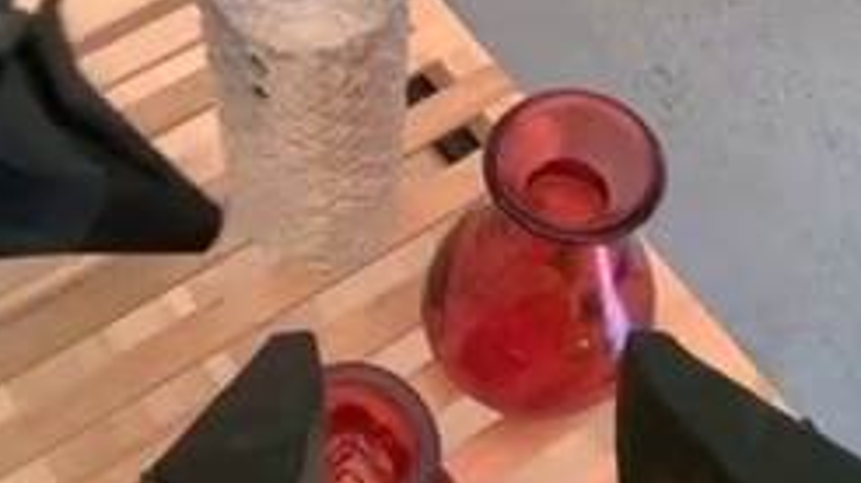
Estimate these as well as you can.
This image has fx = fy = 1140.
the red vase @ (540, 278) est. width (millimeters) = 55
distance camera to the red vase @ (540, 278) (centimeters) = 29.7
